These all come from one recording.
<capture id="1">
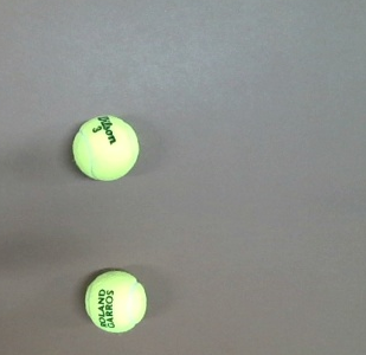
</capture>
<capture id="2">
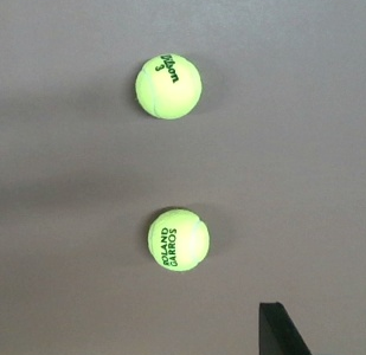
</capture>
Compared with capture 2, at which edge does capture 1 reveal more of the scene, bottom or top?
Top.
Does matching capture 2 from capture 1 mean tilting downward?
Yes.
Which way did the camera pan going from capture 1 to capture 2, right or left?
Left.
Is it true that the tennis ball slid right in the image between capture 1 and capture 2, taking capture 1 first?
Yes.
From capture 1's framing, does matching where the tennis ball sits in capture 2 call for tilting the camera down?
Yes.
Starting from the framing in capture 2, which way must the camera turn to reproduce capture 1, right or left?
Right.
